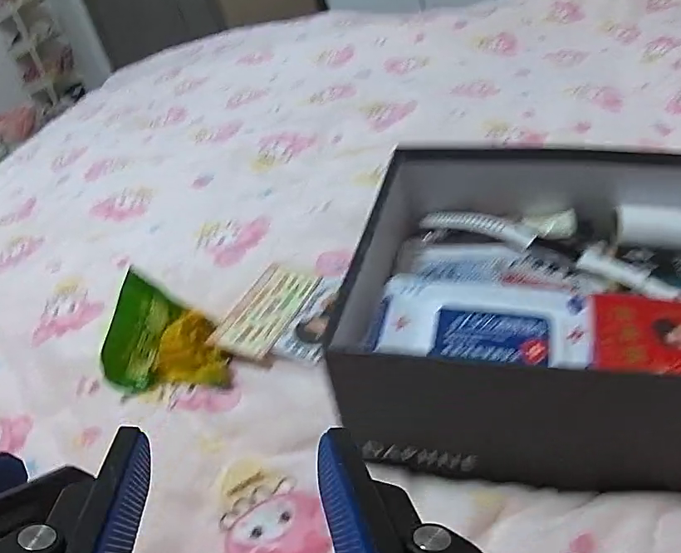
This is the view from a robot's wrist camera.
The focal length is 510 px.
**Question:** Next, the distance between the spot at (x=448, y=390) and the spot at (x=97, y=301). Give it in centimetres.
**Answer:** 39.4 centimeters

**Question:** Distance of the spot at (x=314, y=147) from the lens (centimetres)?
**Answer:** 68.6 centimeters

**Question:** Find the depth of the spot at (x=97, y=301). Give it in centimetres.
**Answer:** 49.4 centimeters

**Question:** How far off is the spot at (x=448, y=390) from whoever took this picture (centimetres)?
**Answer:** 25.4 centimeters

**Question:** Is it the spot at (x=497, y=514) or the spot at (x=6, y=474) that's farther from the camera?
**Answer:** the spot at (x=497, y=514)

